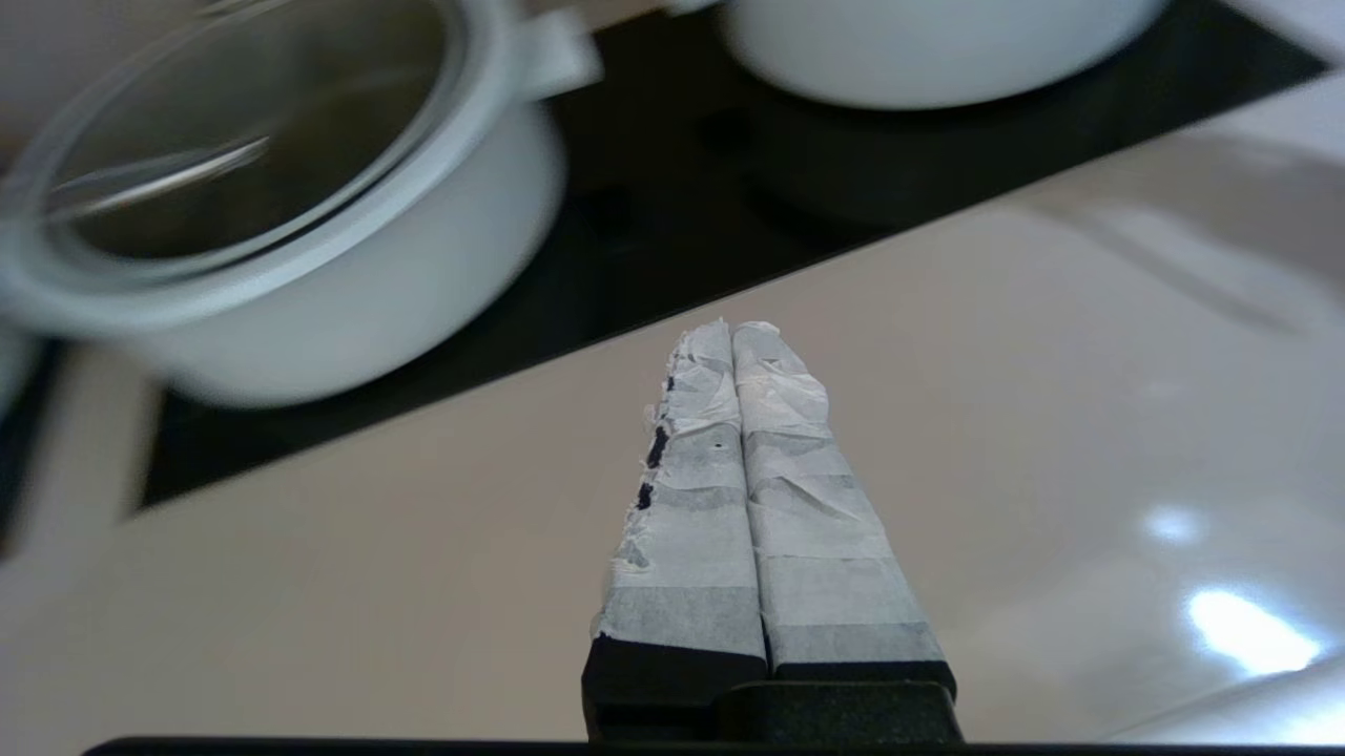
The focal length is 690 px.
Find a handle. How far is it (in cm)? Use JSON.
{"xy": [562, 50], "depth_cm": 45.0}
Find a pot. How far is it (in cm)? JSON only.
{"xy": [856, 54], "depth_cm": 44.9}
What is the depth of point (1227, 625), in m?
0.276
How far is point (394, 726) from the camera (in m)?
0.312
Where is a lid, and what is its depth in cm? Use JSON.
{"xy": [259, 127], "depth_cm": 50.2}
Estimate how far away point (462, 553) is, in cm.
35.8
